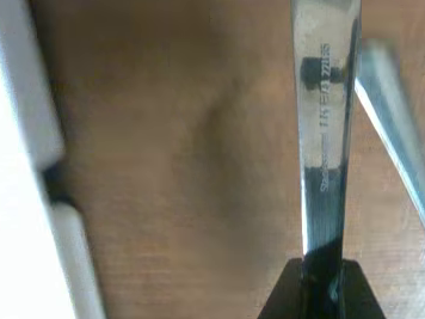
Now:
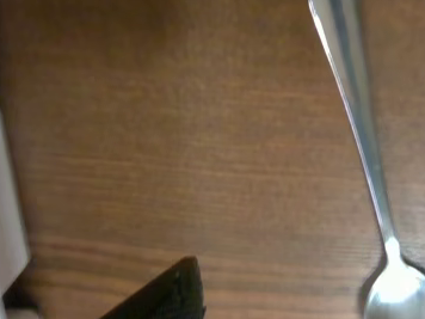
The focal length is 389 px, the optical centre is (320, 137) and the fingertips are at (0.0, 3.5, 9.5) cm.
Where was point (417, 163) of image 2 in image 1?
out of view
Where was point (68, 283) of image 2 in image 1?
out of view
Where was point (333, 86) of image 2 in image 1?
[385, 155]
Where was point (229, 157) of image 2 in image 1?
[293, 235]
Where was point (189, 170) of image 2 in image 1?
[257, 251]
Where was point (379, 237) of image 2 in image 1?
out of view
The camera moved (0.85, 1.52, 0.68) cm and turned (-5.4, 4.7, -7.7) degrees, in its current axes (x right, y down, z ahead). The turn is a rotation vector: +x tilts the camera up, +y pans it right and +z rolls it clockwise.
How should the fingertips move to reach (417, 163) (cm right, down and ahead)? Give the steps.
Same point in image 1: out of view, so can't triangulate
Depth by eye ~ 16.5 cm
Right of the camera = (x - centre x) * depth / focal length = (417 - 320) * 16.5 / 389 = 4.1 cm
Down from the camera = (y - centre y) * depth / focal length = (163 - 137) * 16.5 / 389 = 1.1 cm
Offset = (right, down, depth) - fingertips = (4.1, 1.1, 16.5) - (0.0, 3.5, 9.5) = (4.1, -2.4, 7.0) cm
Between the fingers? no
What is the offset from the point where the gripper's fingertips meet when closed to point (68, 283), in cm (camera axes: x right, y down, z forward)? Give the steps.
Same point in image 1: out of view, so can't triangulate
Depth by eye ~ 18.5 cm
Right of the camera ~ -12.1 cm
Down from the camera ~ 7.1 cm
Offset = (right, down, depth) - fingertips = (-12.1, 7.1, 18.5) - (0.0, 3.5, 9.5) = (-12.1, 3.6, 9.0) cm
Between the fingers? no
